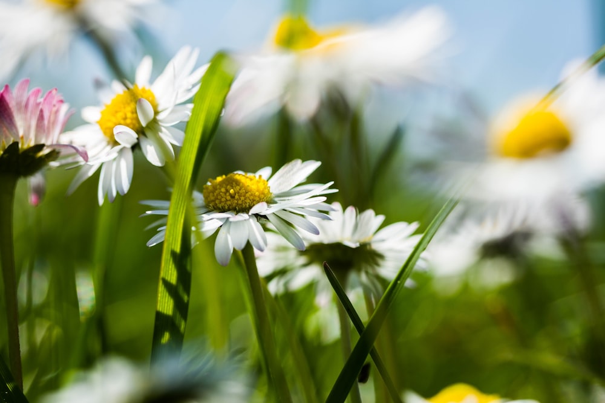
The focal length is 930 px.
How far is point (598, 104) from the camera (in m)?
0.097
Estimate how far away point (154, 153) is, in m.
0.072
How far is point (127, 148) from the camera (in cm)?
7.4
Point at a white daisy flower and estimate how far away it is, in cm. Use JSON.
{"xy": [333, 63], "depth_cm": 9.7}
